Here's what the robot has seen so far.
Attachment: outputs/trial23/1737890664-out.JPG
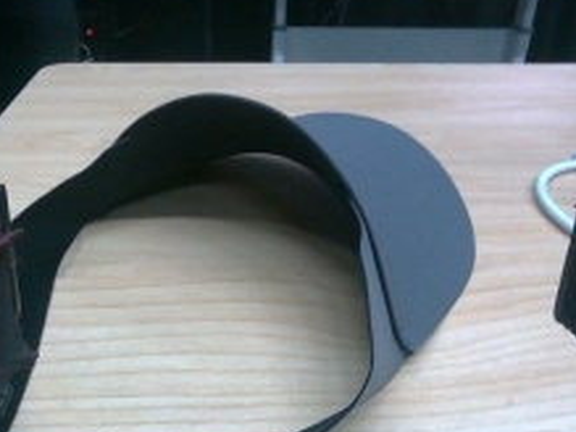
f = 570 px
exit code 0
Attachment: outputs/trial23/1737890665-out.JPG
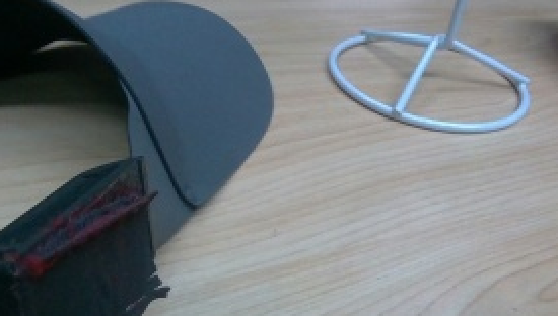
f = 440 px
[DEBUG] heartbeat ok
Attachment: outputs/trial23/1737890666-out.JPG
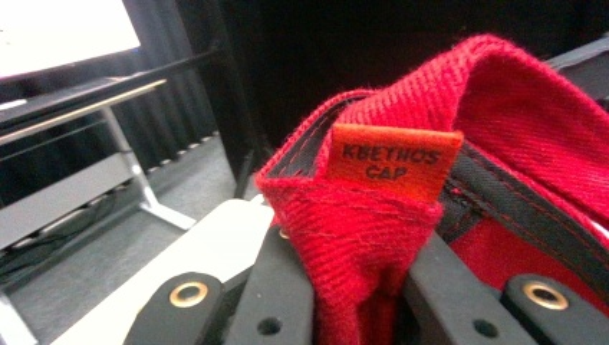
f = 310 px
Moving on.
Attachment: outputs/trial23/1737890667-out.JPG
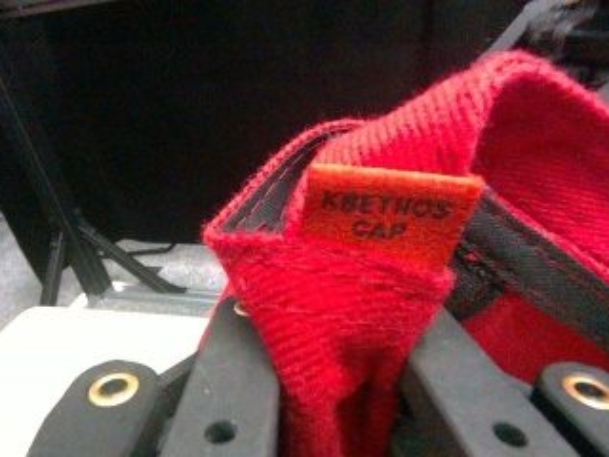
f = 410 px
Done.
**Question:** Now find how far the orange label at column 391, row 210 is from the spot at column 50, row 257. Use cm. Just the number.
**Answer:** 159.2

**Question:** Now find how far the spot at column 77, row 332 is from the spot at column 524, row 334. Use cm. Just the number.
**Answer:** 53.4

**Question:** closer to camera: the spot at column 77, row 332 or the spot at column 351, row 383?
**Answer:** spot at column 351, row 383

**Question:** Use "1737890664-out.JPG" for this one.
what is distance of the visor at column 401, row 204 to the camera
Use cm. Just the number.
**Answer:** 25.3

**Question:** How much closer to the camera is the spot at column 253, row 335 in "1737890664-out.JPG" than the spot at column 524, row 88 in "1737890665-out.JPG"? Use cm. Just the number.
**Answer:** 7.6

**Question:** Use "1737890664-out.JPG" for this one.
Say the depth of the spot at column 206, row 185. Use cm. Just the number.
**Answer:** 30.9

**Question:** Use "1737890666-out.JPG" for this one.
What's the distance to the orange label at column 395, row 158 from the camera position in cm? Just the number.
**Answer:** 6.1

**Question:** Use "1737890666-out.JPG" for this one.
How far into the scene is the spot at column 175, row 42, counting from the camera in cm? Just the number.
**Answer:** 218.4

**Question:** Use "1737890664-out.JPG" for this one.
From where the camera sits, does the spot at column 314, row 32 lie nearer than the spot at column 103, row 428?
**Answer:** nope

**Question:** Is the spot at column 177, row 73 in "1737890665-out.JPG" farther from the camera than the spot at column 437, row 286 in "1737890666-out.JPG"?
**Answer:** yep

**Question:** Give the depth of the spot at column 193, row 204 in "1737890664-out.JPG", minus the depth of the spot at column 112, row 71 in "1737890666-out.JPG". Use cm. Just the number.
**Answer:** -141.7

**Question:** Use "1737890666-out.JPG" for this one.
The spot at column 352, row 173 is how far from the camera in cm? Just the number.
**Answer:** 6.4

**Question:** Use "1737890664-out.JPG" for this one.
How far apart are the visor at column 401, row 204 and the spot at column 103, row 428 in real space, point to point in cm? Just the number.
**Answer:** 15.0

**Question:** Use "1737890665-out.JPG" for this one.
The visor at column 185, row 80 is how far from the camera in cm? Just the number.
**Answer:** 21.7

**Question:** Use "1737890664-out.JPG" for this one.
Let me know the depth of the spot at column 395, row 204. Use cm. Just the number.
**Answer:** 25.0

